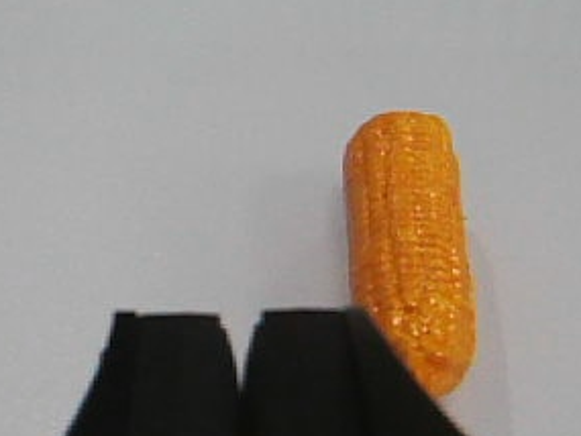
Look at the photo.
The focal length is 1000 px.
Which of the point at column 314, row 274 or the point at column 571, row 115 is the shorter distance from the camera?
The point at column 314, row 274 is closer.

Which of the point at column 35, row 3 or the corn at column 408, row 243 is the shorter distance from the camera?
The corn at column 408, row 243 is closer.

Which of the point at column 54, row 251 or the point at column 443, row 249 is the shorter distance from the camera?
The point at column 443, row 249 is closer.

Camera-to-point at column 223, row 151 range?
Somewhere near 45.1 cm.

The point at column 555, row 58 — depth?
It's roughly 51.2 cm from the lens.

